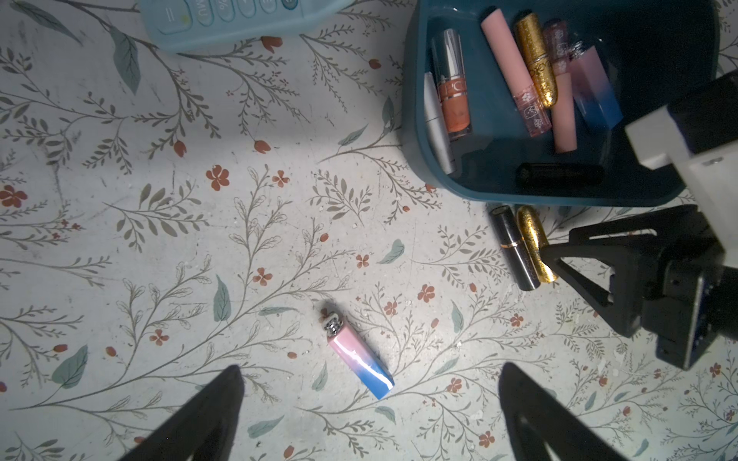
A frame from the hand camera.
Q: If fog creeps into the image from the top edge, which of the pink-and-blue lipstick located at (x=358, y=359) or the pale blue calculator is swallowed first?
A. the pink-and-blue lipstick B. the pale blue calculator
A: B
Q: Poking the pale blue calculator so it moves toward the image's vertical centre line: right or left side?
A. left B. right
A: A
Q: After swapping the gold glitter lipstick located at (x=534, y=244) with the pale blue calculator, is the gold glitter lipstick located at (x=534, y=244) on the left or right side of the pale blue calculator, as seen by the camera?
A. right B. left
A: B
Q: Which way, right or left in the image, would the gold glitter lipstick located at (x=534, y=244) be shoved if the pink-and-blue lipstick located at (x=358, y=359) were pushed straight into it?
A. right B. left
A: A
